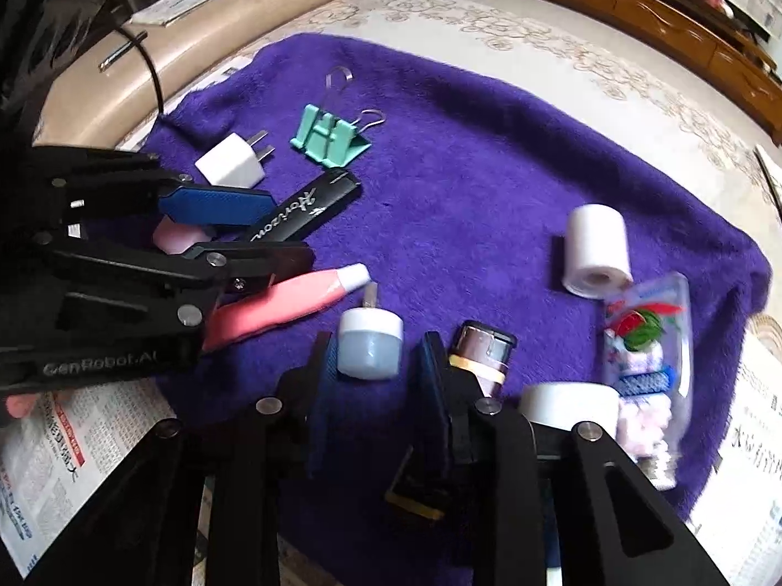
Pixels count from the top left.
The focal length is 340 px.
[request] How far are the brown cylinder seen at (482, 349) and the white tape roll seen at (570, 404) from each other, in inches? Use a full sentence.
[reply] The actual distance between the brown cylinder seen at (482, 349) and the white tape roll seen at (570, 404) is close to 1.6 inches.
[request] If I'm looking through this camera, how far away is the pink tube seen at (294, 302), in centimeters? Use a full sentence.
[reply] The z-distance from the camera to the pink tube seen at (294, 302) is 13.4 centimeters.
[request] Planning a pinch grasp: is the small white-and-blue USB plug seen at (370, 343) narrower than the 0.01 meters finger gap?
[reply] No
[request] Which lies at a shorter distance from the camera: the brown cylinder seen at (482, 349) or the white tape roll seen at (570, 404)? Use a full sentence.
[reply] Of the brown cylinder seen at (482, 349) and the white tape roll seen at (570, 404), the camera is closer to the white tape roll.
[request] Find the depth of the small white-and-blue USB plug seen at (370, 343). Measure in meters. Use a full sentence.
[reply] The camera is separated from the small white-and-blue USB plug seen at (370, 343) by 0.108 meters.
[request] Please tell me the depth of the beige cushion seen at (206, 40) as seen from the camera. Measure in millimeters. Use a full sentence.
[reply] In camera coordinates, the beige cushion seen at (206, 40) has a depth of 272 millimeters.
